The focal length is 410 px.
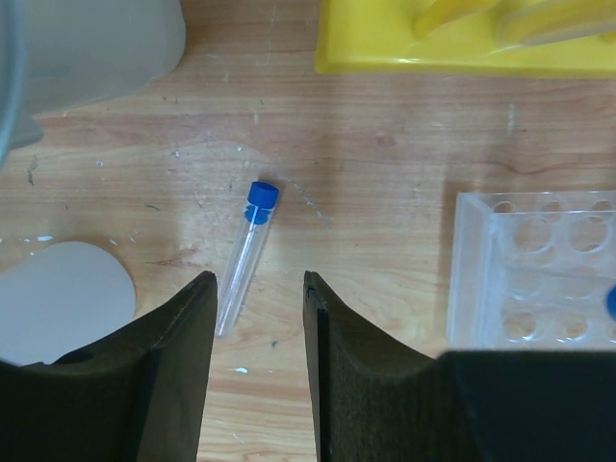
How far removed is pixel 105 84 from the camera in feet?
0.349

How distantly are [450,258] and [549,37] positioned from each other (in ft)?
0.318

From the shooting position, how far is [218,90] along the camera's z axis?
6.95 inches

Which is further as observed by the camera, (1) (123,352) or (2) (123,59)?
(2) (123,59)

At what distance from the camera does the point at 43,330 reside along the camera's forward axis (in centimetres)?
14.8

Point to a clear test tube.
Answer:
(243, 258)

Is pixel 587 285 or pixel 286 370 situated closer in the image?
pixel 587 285

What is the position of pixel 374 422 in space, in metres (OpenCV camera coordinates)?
(0.008, 0.025, 0.054)

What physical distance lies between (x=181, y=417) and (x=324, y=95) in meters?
0.135

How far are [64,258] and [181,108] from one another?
8.9cm

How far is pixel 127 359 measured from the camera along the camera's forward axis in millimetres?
69

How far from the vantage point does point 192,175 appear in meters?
0.190

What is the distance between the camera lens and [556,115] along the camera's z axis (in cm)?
17.3

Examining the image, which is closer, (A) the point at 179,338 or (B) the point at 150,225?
(A) the point at 179,338

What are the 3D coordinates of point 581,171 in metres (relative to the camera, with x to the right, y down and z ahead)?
(0.114, -0.025, 0.180)

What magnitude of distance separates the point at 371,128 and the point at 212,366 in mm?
150

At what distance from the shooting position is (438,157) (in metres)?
0.181

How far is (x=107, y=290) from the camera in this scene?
0.630 feet
